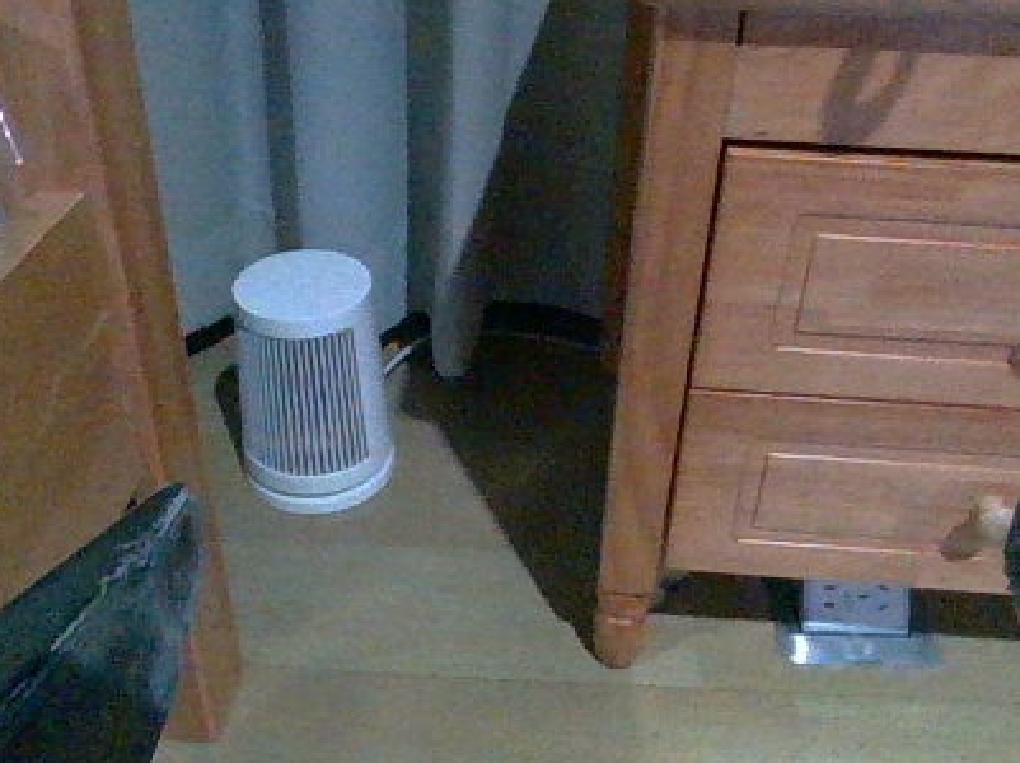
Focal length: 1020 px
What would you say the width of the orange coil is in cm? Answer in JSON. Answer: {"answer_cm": null}
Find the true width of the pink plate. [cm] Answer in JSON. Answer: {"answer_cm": null}
